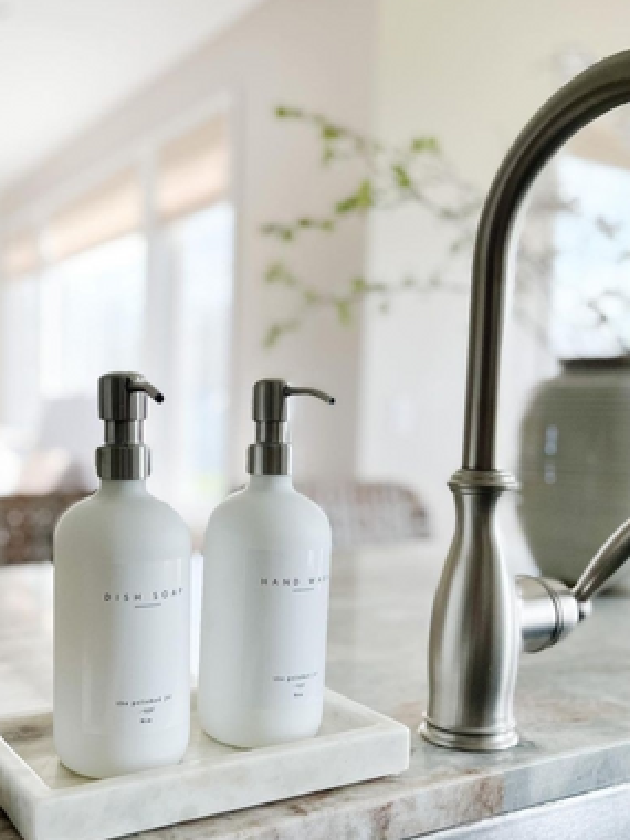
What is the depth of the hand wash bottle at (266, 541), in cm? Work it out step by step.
Endpoints: (275, 379), (259, 746)
Real size: about 19.2 cm
Apparent size = sqrt((275 - 259)^2 + (746 - 379)^2) = 367 px
Focal length: about 930 px
Depth = focal length * real size / apparent size = 930 * 19.2 / 367 = 48.7 cm
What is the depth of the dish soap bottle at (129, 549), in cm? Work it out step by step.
Endpoints: (122, 373), (119, 775)
Real size: about 18.8 cm
Apparent size = sqrt((122 - 119)^2 + (775 - 373)^2) = 402 px
Depth = focal length * real size / apparent size = 930 * 18.8 / 402 = 43.5 cm
